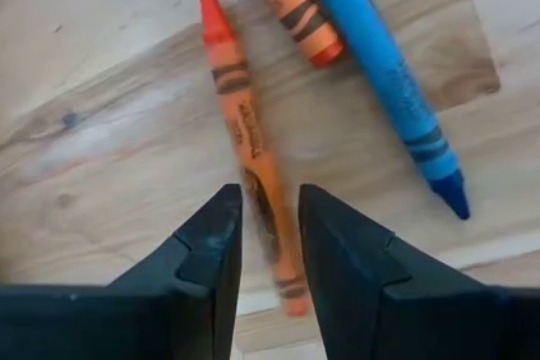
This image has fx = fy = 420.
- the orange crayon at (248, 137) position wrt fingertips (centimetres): 0.7 left, then 1.9 up, then 0.2 forward
